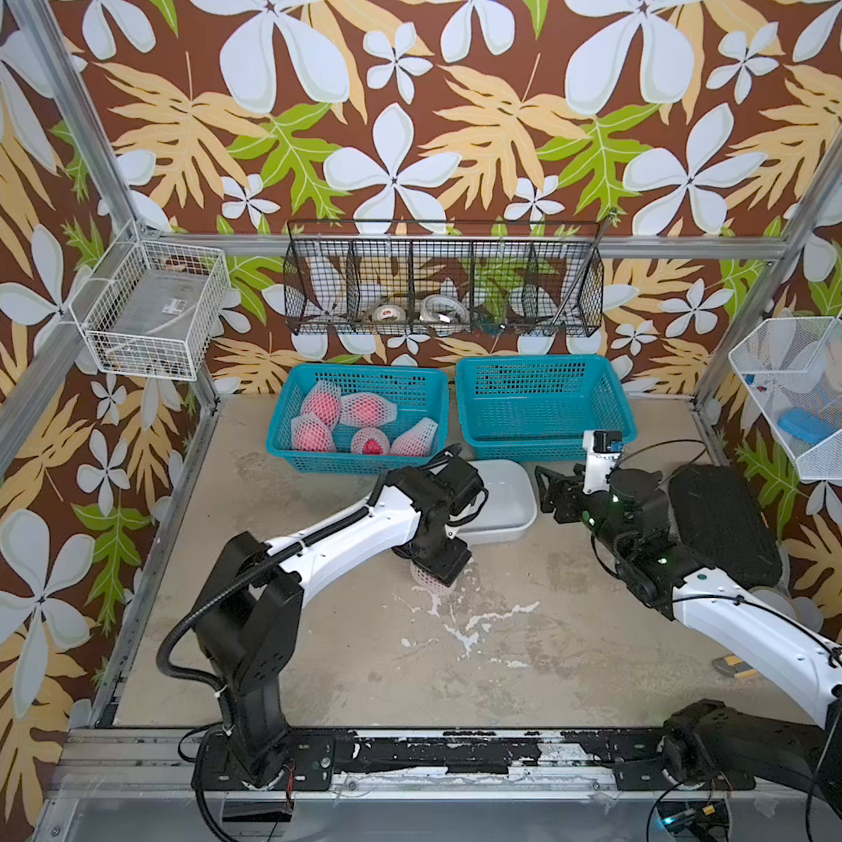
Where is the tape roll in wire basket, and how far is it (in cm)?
(384, 312), 98.0 cm
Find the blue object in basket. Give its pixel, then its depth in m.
(804, 424), 0.804 m
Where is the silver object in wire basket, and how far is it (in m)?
(443, 307), 1.008 m
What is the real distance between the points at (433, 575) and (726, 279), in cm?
83.1
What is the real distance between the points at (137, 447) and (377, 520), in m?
0.66
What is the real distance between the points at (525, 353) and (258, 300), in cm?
59.5
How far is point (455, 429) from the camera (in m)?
1.04
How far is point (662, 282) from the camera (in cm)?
102.9
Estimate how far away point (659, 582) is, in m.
0.60
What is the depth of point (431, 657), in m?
0.86
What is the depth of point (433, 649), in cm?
86.5
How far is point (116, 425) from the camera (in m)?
0.91
